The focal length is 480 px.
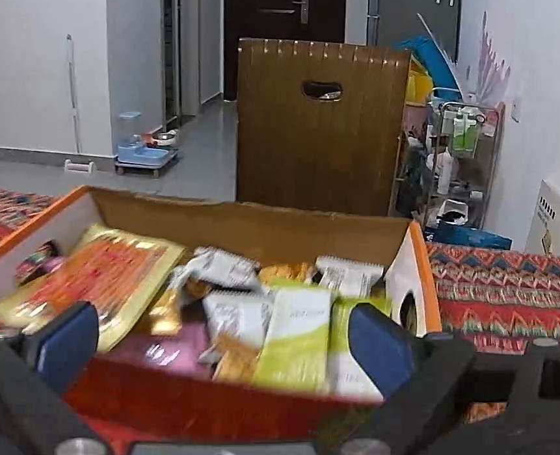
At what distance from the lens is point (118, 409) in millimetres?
267

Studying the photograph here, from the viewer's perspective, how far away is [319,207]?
1.121 m

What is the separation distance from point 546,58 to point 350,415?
1432 millimetres

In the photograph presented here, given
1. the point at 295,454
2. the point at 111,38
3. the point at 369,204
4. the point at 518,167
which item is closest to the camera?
the point at 295,454

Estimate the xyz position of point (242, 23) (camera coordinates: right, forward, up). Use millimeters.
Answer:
(-336, 4368, 1966)

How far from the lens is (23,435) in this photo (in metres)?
0.059

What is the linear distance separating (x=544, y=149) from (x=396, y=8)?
64.69 inches

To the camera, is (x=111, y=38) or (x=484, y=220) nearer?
(x=484, y=220)

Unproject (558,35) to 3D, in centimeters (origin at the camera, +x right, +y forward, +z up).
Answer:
(82.9, 116.1, 53.5)

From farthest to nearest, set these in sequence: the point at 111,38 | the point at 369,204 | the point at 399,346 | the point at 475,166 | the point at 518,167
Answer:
the point at 111,38, the point at 475,166, the point at 518,167, the point at 369,204, the point at 399,346

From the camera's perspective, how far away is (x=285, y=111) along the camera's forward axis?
106.9 centimetres

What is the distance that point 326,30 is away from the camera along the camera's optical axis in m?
4.301

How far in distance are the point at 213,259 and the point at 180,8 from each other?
11.985 feet

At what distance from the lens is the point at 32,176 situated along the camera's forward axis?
2.613m

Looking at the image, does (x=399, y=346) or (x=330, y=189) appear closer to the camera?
(x=399, y=346)

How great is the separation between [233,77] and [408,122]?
8.686ft

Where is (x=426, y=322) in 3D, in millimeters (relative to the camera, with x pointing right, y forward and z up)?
(96, 301, -62)

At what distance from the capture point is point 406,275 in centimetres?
38.8

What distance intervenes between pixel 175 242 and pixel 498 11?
1.878 meters

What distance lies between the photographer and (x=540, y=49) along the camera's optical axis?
51.51 inches

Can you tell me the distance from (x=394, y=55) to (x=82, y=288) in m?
0.907

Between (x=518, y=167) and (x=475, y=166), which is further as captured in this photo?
(x=475, y=166)

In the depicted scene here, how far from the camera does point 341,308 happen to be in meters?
0.384
